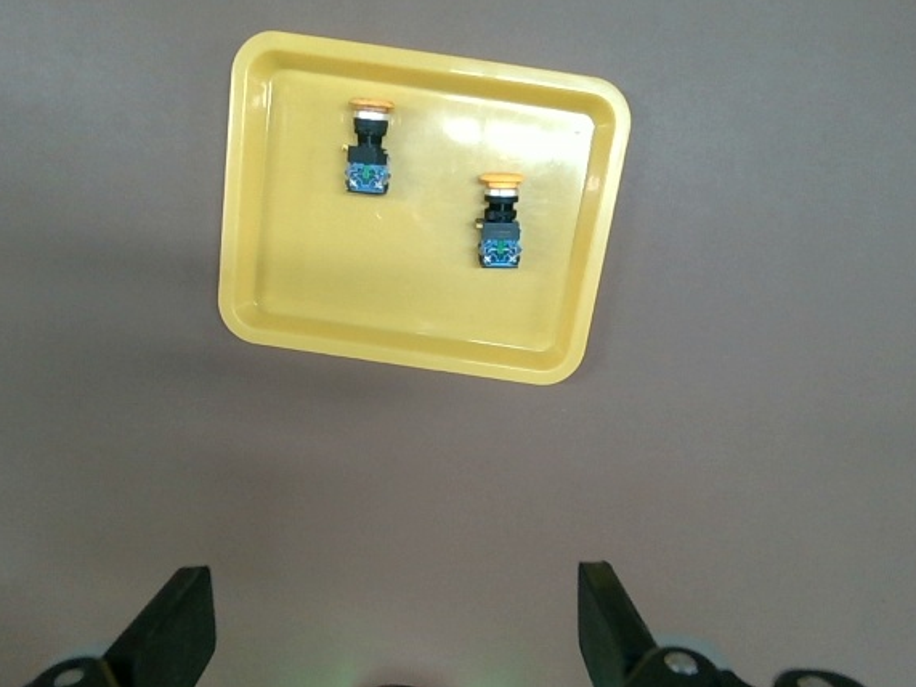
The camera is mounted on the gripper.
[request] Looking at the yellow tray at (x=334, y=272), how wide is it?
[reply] 33.1 centimetres
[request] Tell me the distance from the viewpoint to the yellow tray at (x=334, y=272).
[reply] 57.4 centimetres
